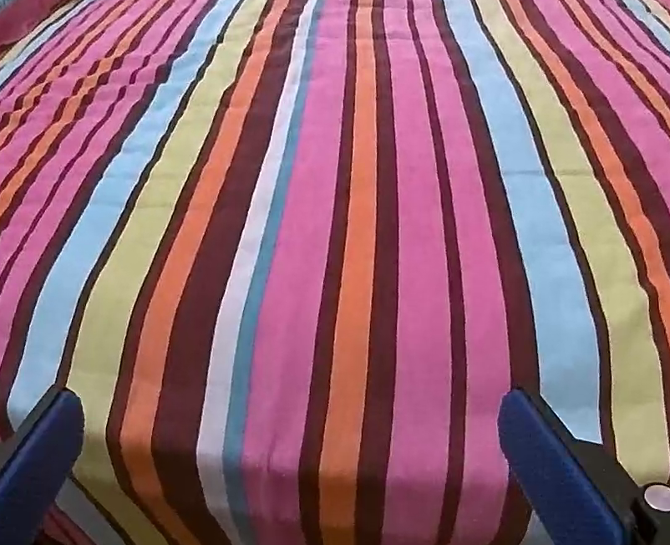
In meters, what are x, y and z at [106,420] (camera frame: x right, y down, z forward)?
(-0.110, 0.074, 0.224)

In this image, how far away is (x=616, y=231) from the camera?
0.270m

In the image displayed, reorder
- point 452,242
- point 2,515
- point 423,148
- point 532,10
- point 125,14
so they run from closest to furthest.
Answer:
point 2,515 → point 452,242 → point 423,148 → point 532,10 → point 125,14

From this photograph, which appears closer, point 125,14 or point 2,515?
point 2,515

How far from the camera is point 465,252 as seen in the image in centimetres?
26.7

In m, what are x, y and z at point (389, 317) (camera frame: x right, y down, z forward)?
(0.026, 0.021, 0.244)

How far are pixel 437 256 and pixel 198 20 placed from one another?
0.428 meters

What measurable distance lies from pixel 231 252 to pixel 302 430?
0.360ft

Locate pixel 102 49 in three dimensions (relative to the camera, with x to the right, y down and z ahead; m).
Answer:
(-0.260, -0.251, 0.494)

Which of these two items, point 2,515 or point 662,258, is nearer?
point 2,515

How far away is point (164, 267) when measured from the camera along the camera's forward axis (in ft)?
0.896

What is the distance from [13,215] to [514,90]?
396 mm

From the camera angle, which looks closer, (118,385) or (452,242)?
(118,385)

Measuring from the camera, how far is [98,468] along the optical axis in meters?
0.227

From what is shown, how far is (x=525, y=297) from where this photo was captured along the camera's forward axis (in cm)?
24.4

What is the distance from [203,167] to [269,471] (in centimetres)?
20.9

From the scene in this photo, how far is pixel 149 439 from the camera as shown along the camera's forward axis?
0.719 ft

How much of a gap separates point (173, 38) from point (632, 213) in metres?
0.472

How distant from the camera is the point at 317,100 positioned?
379 mm

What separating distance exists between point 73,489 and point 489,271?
0.259m

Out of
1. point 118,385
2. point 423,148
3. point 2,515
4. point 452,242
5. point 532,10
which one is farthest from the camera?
point 532,10

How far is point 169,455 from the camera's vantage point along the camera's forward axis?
0.217 m

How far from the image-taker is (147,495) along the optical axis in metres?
0.229
